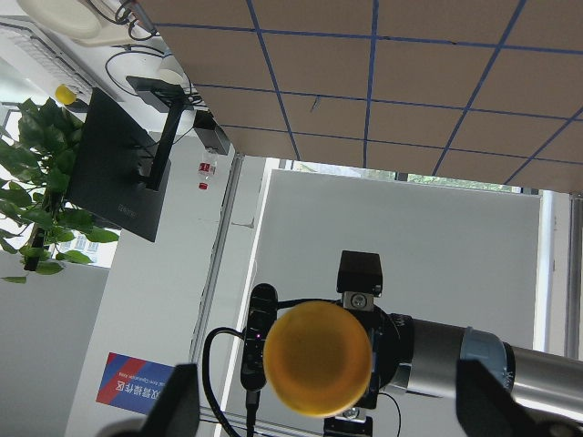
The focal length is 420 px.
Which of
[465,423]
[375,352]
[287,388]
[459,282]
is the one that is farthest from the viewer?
[459,282]

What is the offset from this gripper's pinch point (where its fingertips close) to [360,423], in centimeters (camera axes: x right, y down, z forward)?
(3.4, 8.2, 12.9)

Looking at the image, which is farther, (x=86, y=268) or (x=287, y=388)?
(x=86, y=268)

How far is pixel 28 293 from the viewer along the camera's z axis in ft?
9.200

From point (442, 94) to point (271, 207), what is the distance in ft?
6.015

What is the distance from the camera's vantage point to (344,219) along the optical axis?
8.702 feet

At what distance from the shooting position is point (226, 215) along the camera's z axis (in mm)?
1501

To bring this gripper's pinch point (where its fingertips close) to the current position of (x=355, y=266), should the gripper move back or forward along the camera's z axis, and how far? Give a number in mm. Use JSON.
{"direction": "forward", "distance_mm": 145}

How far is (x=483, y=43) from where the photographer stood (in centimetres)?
80.5

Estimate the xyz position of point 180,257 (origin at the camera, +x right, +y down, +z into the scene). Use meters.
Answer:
(-0.701, 0.241, 2.641)

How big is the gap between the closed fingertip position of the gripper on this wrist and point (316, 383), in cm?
1.8

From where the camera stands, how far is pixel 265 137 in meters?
1.409

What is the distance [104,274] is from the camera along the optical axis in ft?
9.087

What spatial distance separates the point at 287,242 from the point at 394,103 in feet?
5.533

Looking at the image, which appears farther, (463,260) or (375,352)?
(463,260)

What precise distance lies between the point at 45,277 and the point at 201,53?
2.452m

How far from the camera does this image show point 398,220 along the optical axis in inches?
102.44

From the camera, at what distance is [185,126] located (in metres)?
1.524

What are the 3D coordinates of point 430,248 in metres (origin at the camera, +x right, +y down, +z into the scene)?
(0.818, 0.182, 2.532)

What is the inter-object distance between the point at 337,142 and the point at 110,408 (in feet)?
6.964

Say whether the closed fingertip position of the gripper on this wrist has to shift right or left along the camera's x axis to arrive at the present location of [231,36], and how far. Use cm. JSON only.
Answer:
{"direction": "left", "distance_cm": 14.5}

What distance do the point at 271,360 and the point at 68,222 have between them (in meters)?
2.960

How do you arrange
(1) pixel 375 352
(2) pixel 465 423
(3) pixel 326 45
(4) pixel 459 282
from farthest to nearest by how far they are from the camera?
(4) pixel 459 282 > (3) pixel 326 45 > (1) pixel 375 352 > (2) pixel 465 423

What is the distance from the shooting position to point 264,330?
35.9 centimetres

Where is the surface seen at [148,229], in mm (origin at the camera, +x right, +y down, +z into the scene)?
(-492, 38, 1434)

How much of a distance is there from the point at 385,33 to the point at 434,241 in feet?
6.248

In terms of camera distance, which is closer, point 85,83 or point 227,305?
point 85,83
